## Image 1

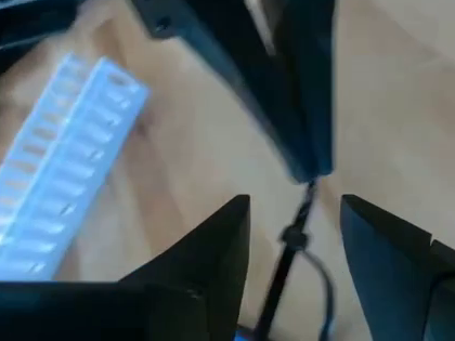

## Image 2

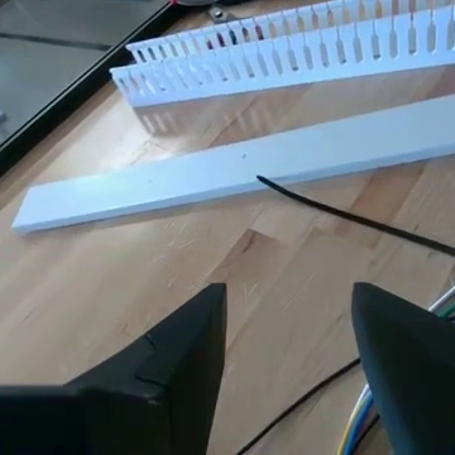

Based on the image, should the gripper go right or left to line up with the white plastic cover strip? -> right
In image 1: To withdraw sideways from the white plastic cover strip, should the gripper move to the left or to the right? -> right
